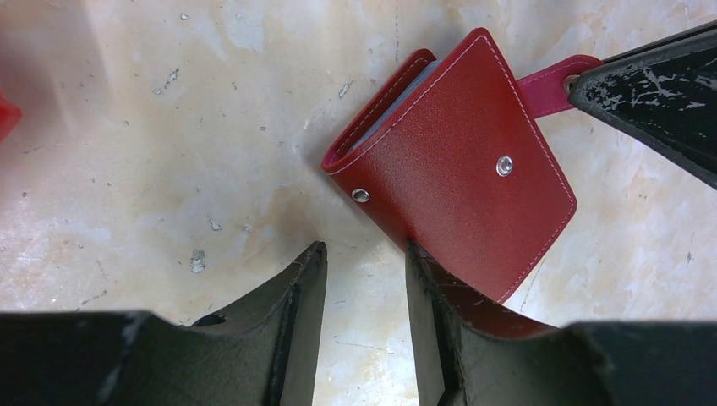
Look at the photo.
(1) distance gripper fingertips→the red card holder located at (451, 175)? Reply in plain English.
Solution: The distance separating the red card holder located at (451, 175) from the fingertips is 4.6 cm.
